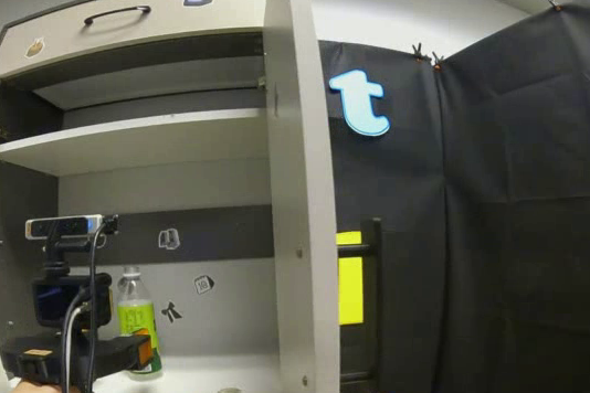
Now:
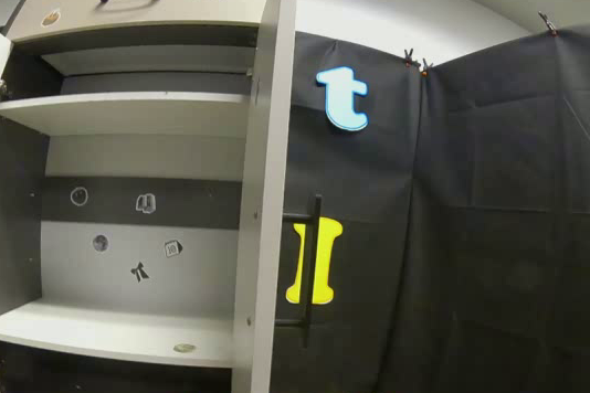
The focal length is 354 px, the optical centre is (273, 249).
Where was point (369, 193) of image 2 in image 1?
[402, 200]
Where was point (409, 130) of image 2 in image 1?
[432, 128]
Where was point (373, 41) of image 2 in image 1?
[379, 40]
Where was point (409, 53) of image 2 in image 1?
[417, 48]
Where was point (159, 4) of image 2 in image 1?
[149, 20]
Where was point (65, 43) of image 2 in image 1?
[56, 74]
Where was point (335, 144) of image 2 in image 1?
[359, 151]
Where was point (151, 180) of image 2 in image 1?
[172, 213]
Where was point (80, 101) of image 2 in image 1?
[82, 134]
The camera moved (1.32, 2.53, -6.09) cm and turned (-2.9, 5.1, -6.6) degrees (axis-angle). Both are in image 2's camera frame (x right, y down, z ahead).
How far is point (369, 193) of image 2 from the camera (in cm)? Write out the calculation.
Match in image 1: (402, 200)
Lens distortion: too large to triangulate
Depth by eye: about 120.6 cm
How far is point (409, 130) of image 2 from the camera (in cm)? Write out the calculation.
Match in image 1: (432, 128)
Lens distortion: too large to triangulate
Depth by eye: about 122.3 cm
